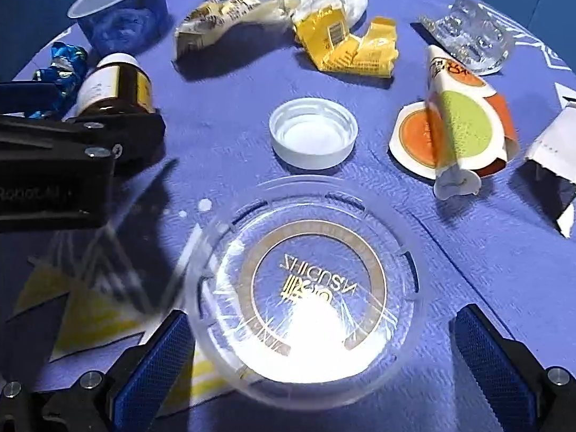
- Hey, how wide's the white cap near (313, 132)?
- ~0.040 m
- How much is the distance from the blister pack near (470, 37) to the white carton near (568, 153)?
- ~0.134 m
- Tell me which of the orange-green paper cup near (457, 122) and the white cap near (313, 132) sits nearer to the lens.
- The orange-green paper cup
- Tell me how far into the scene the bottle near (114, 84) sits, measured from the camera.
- ~0.118 m
